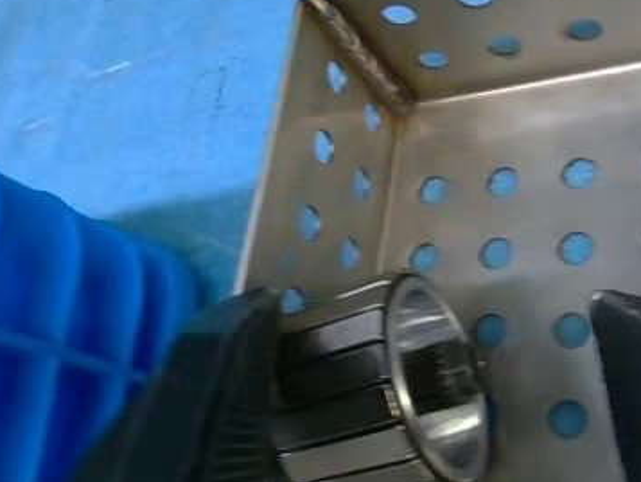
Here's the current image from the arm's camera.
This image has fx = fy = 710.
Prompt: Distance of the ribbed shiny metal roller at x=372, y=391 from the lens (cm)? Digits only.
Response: 10

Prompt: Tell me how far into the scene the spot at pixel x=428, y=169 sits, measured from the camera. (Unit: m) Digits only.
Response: 0.15

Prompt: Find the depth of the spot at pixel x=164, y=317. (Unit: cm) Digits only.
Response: 15

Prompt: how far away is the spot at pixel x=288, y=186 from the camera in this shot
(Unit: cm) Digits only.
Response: 13

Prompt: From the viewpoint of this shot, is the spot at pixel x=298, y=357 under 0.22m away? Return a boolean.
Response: true

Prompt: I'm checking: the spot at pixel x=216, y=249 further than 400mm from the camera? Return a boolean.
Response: false

